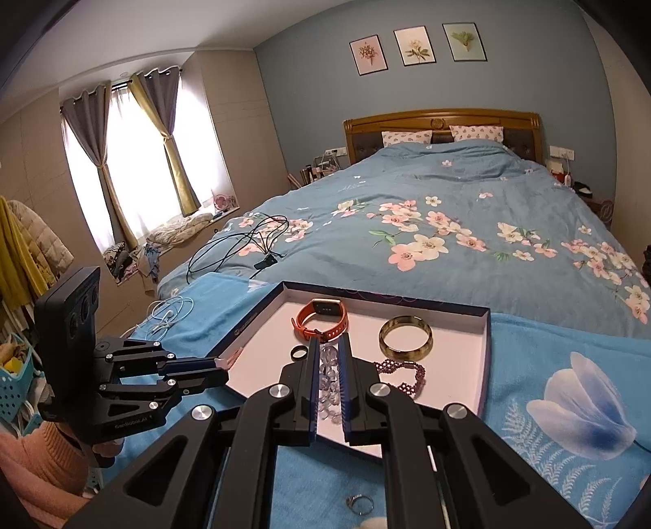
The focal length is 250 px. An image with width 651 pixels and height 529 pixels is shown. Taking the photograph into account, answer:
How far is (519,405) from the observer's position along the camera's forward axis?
15.9 centimetres

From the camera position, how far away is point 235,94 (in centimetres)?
199.5

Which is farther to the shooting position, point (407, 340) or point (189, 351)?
point (189, 351)

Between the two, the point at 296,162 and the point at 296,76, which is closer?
the point at 296,76

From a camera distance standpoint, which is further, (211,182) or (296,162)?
(296,162)

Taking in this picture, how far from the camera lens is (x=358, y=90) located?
1826 millimetres

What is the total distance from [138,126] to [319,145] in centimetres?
197.6

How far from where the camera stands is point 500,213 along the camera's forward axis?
69.9 cm

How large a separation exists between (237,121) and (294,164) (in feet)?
2.91

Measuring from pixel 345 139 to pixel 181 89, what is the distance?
6.343ft

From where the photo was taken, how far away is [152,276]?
5.718 ft

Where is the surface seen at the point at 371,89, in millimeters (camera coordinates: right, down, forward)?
(410, -1759, 1758)

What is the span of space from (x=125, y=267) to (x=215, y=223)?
982 millimetres

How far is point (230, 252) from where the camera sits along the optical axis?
2.888 ft

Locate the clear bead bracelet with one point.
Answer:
(328, 378)

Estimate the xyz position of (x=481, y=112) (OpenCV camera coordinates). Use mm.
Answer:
(1212, -1320, 1333)

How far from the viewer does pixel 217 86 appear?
5.881 ft

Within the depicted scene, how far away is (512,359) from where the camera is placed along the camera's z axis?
0.655 ft
